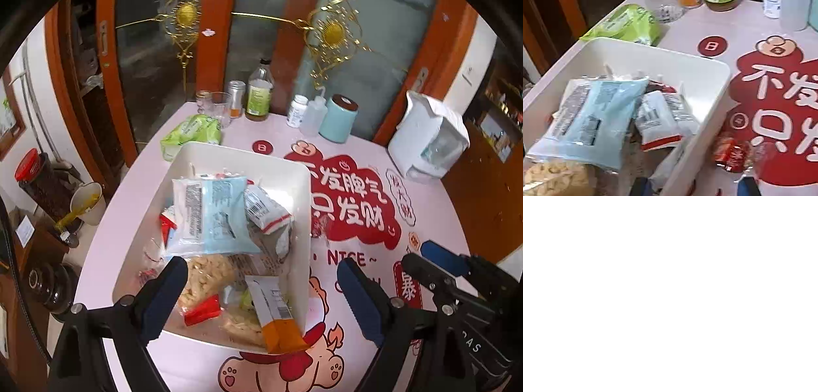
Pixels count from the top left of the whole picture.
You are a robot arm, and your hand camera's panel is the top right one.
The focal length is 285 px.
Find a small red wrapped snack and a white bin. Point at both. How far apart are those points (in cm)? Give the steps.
Small red wrapped snack: pixel (725, 151), depth ≈ 34.6 cm
White bin: pixel (706, 84), depth ≈ 40.2 cm
Gap in the image plane ≈ 9.0 cm
Depth gap = 40.2 - 34.6 = 5.6 cm
Total distance = √(gap in the image plane² + depth gap²) = √(9.0² + 5.6²) = 10.6 cm
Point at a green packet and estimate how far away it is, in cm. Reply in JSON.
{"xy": [626, 28], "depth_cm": 52.1}
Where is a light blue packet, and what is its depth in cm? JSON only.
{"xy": [595, 126], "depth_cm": 33.0}
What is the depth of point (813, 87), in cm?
44.1
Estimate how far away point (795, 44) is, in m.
0.516
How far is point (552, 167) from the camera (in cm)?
31.0
